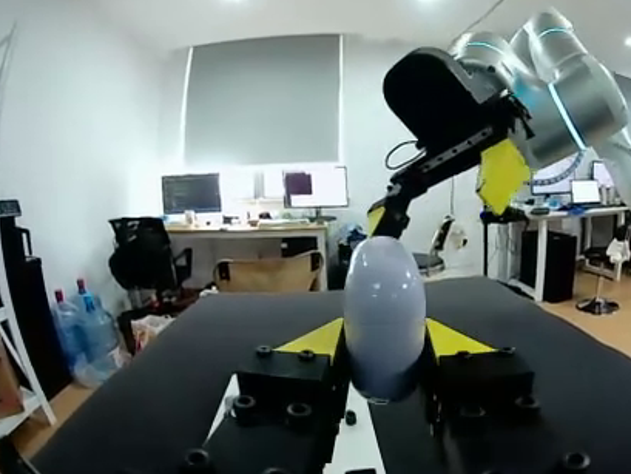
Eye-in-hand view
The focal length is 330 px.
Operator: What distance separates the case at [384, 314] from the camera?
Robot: It's roughly 0.09 m from the lens.
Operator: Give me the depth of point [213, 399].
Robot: Looks like 0.34 m.
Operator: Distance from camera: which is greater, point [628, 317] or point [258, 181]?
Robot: Point [258, 181] is more distant.
